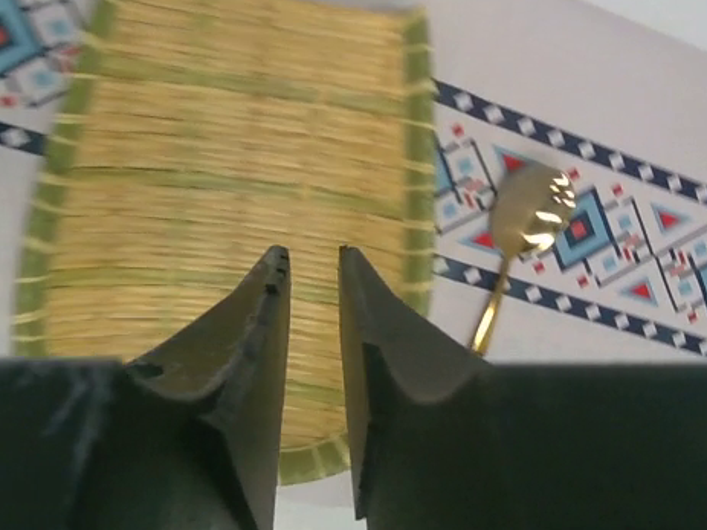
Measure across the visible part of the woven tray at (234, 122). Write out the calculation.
True size ≈ 16.2 cm
Opposite edges: (38, 188), (429, 262)
Size in the image = √((429 − 38)² + (262 − 188)²) = 398 px
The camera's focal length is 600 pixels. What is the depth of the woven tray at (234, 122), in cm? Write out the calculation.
Depth = focal length × true size ÷ size in the image = 600 × 16.2 ÷ 398 = 24.4 cm
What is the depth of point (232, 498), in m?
0.063
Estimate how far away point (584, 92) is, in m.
0.295
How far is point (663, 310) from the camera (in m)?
0.319
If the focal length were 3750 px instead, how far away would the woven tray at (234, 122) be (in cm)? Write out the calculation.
Depth = focal length × true size ÷ size in the image = 3750 × 16.2 ÷ 398 = 152.6 cm
